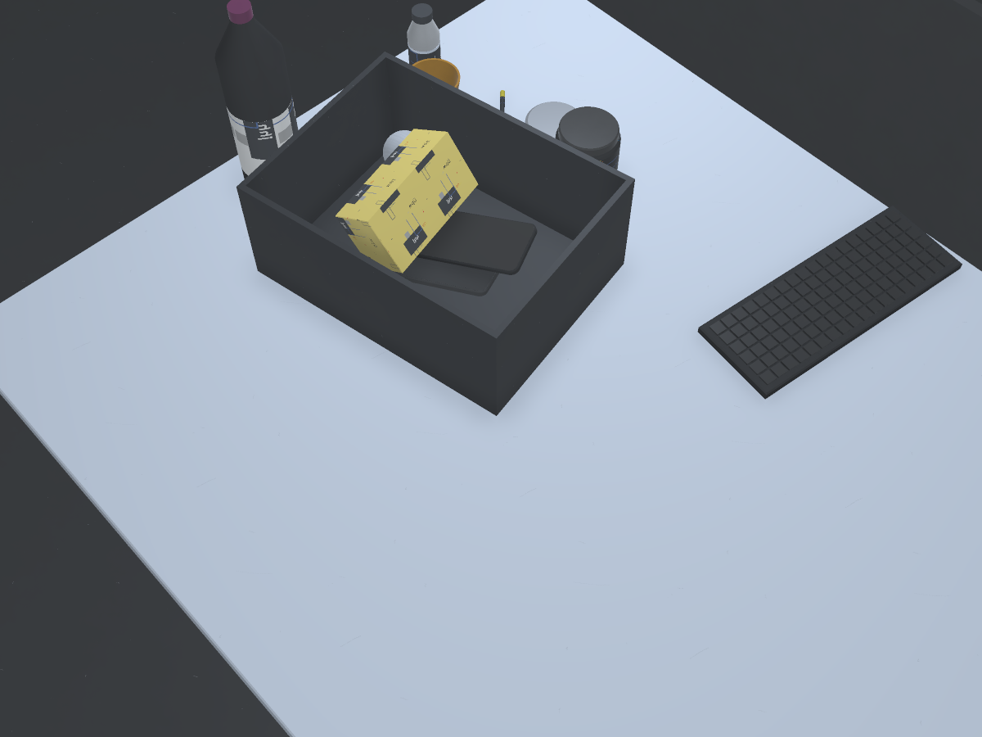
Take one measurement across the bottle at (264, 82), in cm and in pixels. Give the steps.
Real span ≈ 8.5 cm
Edge pixels: (224, 92), (288, 77)
Apparent span = √((288 - 224)² + (92 - 77)²) = 66 px
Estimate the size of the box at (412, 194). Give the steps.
Real span ≈ 17.6 cm
Edge pixels: (361, 252), (456, 147)
Apparent span = √((456 - 361)² + (252 - 147)²) = 142 px
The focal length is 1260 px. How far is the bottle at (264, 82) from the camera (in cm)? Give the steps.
Distance from the camera = focal length × real span / apparent span = 1260 × 8.5 / 66 = 162.3 cm
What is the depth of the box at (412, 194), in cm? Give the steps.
Distance from the camera = focal length × real span / apparent span = 1260 × 17.6 / 142 = 156.2 cm
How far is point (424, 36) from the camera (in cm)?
182.2
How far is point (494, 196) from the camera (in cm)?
178.5
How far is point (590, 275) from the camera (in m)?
1.626
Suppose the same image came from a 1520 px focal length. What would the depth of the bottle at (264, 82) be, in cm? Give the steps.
Distance from the camera = focal length × real span / apparent span = 1520 × 8.5 / 66 = 195.8 cm
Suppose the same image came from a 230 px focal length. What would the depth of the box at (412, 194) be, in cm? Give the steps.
Distance from the camera = focal length × real span / apparent span = 230 × 17.6 / 142 = 28.5 cm
